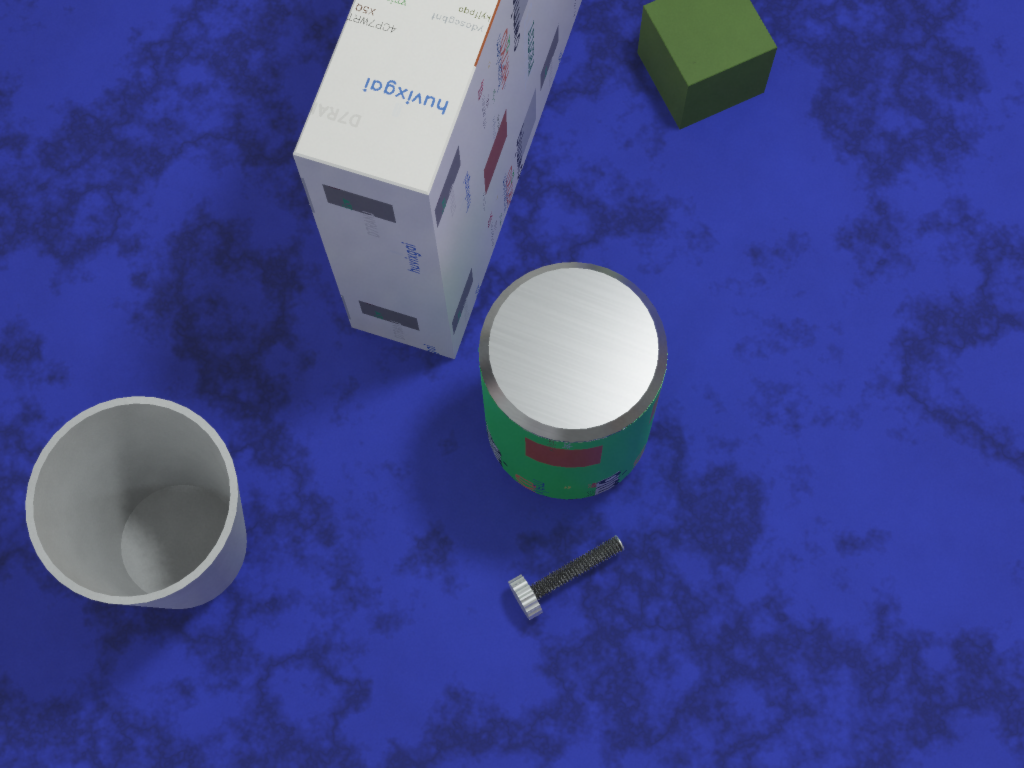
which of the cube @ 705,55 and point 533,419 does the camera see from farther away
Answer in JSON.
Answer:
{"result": "cube @ 705,55"}
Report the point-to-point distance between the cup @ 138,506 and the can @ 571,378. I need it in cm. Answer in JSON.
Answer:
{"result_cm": 22.0}
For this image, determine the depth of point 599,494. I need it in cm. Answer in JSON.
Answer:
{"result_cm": 72.5}
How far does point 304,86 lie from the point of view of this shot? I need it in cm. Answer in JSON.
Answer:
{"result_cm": 78.5}
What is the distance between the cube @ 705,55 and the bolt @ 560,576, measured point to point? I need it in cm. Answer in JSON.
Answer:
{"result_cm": 24.5}
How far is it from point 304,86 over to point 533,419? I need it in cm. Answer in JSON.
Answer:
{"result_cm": 25.2}
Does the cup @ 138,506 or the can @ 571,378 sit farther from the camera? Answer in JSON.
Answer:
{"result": "cup"}
